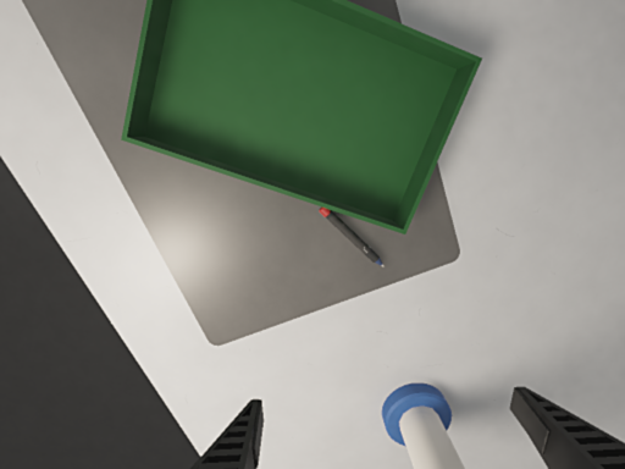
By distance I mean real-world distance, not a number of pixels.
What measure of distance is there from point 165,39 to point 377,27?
19.9 cm

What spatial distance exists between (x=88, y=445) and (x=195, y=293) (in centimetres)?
134.7

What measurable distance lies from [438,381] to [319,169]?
1.070ft

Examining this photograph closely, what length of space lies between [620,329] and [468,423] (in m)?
0.235

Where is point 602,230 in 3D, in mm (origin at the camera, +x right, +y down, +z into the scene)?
(345, -5, 399)

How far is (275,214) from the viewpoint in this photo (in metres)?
0.374

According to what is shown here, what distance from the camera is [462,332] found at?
0.430 m

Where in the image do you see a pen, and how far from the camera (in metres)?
(350,235), 0.374 metres

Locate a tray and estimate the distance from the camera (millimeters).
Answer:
(299, 99), 338 millimeters

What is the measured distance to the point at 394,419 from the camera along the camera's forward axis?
438 millimetres

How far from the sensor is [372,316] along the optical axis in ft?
1.371

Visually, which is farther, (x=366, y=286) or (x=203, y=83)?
(x=366, y=286)

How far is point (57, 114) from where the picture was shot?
336 millimetres

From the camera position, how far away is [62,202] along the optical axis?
0.361 meters

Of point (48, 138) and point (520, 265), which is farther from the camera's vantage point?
point (520, 265)

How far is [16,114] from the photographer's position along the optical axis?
334 millimetres

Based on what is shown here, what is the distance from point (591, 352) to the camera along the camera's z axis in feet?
1.471

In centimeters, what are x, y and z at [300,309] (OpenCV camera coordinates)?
(-1.4, 9.1, 40.9)

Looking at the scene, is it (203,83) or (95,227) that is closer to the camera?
(203,83)
